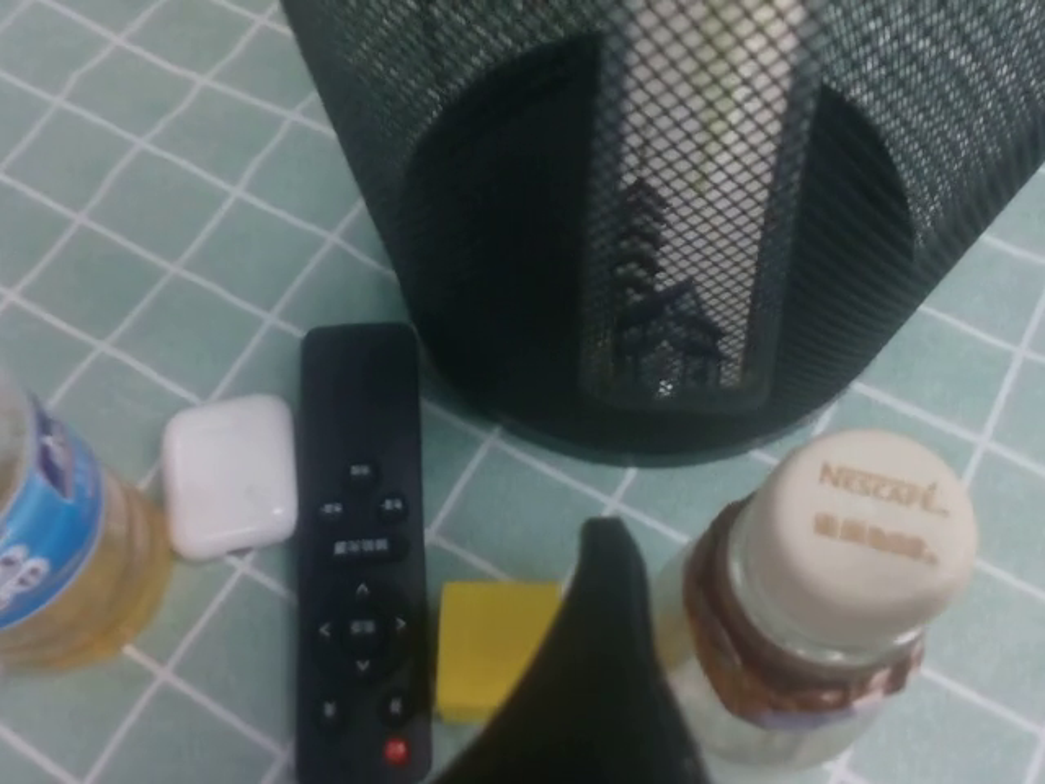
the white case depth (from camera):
33.0 cm
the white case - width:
4.4 cm
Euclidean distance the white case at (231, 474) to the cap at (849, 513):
22.8 cm
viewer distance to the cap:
15.6 cm
